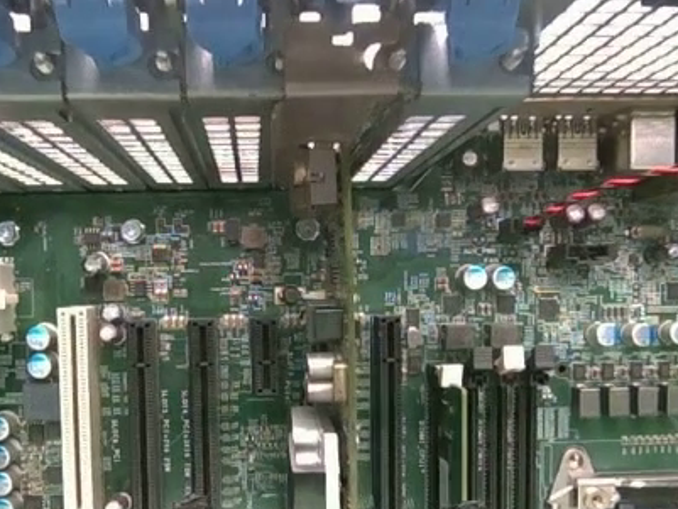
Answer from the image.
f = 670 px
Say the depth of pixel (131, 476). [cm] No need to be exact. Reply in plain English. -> In camera coordinates, pixel (131, 476) has a depth of 21 cm.
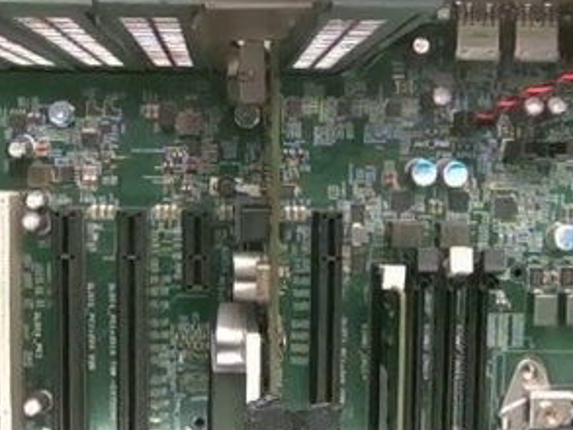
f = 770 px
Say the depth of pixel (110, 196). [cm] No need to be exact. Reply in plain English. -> In camera coordinates, pixel (110, 196) has a depth of 24 cm.
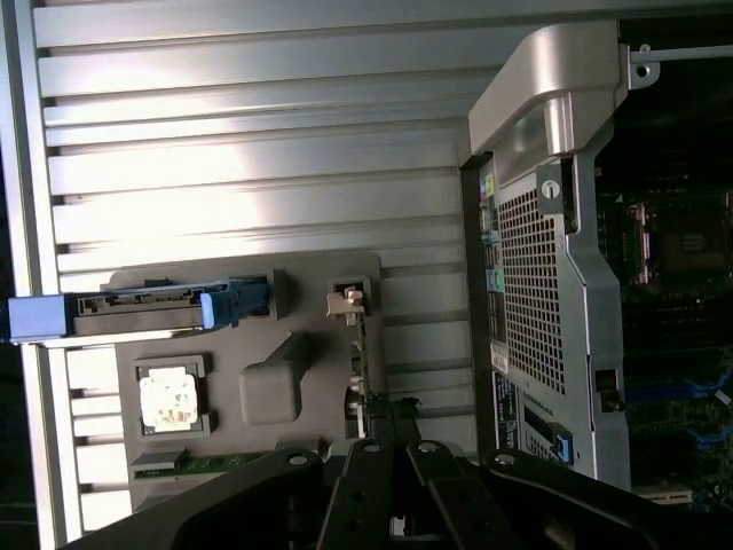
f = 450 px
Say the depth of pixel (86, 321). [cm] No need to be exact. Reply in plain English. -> In camera coordinates, pixel (86, 321) has a depth of 21 cm.
